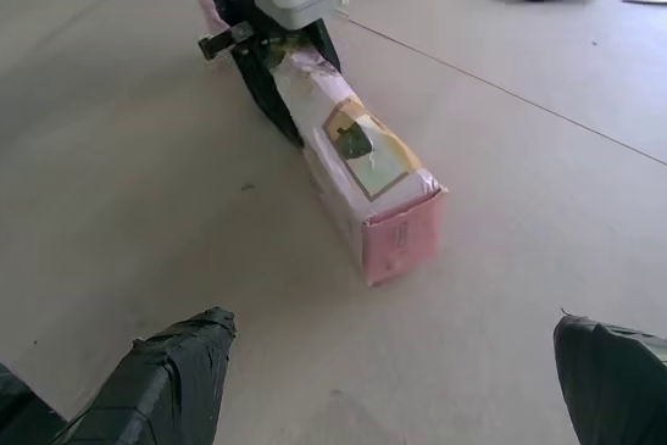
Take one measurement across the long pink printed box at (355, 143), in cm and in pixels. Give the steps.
Actual span ≈ 15.0 cm
Endpoints: (302, 47), (421, 262)
Span in pixels = √((421 - 302)² + (262 - 47)²) = 246 px
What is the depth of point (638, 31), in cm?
39.3
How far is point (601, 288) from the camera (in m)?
0.27
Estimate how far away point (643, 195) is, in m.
0.31
